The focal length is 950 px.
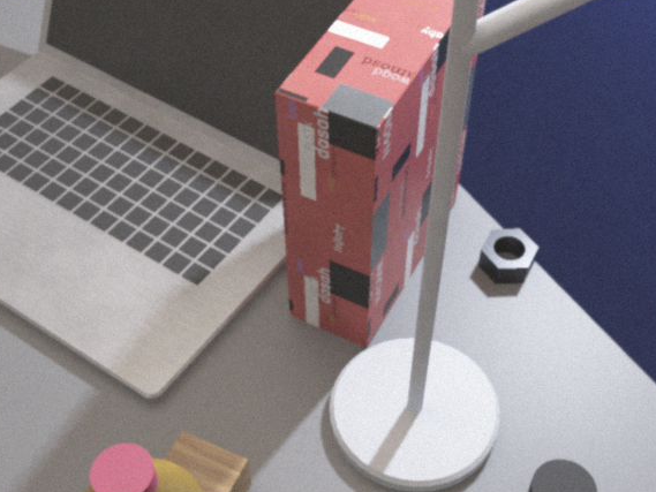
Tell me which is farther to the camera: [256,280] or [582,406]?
[256,280]

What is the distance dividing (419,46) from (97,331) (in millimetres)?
312

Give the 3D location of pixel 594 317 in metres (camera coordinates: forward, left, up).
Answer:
(1.371, -0.385, -0.103)

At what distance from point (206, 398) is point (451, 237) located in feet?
0.777

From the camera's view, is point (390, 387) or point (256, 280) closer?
point (390, 387)

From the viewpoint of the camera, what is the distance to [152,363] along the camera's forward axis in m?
0.677

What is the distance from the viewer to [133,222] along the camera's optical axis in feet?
2.496

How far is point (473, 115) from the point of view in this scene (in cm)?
142.7

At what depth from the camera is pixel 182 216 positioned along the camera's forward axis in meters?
0.766

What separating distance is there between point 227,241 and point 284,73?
144 mm

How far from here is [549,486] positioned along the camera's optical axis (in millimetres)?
613

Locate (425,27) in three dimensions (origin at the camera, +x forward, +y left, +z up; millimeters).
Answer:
(585, -60, 134)

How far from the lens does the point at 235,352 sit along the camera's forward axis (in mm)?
697

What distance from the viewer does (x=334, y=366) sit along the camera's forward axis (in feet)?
2.256

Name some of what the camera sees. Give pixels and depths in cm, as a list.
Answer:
- box [367, 146]: 54.3 cm

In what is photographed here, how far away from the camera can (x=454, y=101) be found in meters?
0.431

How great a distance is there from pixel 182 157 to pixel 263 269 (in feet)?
0.462
